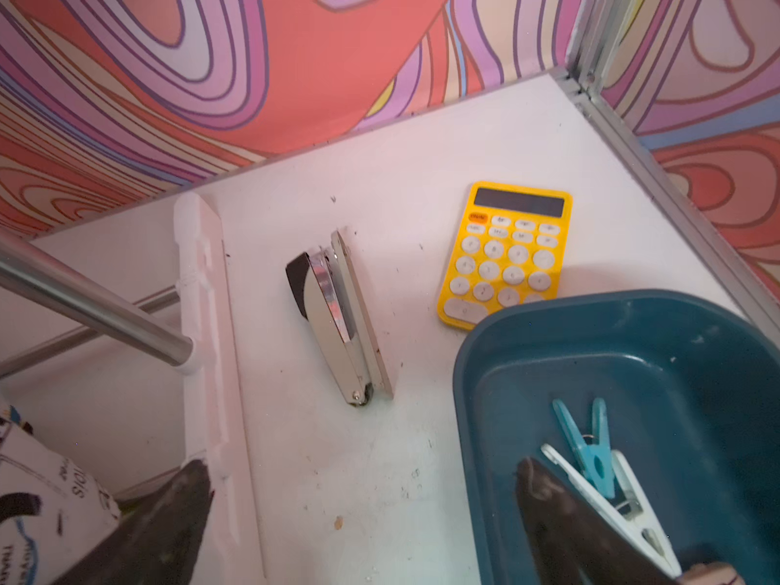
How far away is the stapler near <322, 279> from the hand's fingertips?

0.216m.

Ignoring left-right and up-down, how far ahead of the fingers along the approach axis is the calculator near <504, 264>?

0.199m.

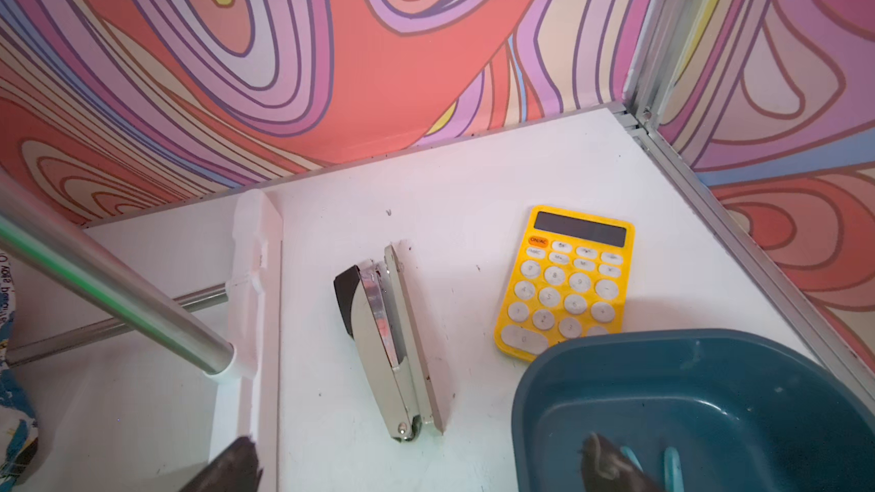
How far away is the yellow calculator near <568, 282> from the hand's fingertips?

0.227m.

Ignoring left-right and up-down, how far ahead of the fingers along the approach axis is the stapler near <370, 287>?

0.196m.

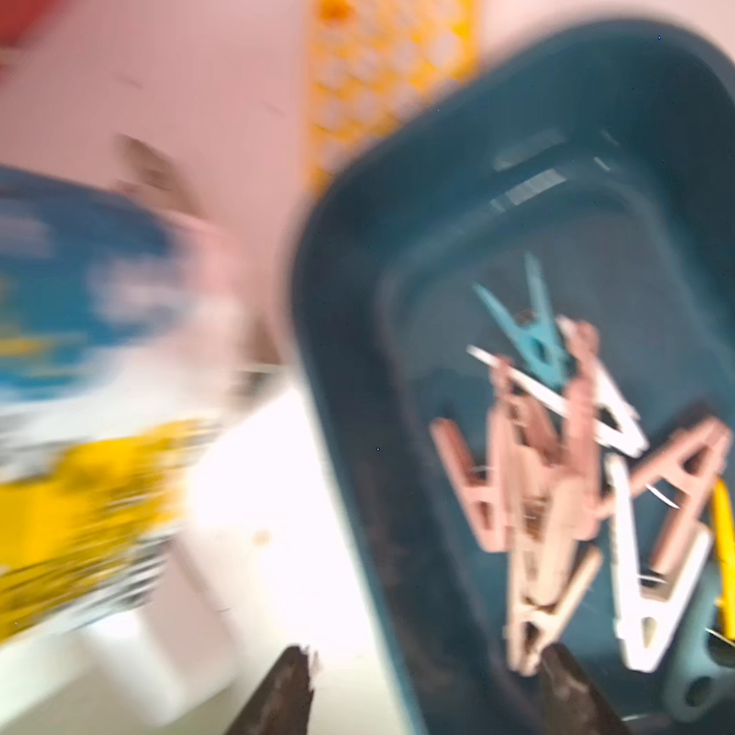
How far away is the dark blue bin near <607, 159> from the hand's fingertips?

0.201m.

